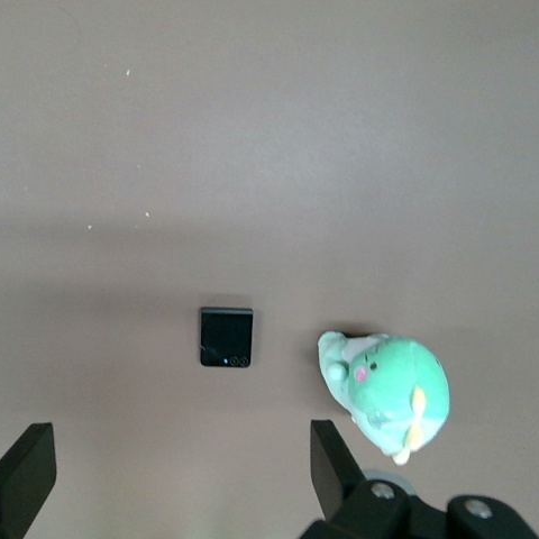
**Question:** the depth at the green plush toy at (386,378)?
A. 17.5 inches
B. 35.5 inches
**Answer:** A. 17.5 inches

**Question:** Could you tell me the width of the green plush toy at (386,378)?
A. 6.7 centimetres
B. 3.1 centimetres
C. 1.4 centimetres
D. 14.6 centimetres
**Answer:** D. 14.6 centimetres

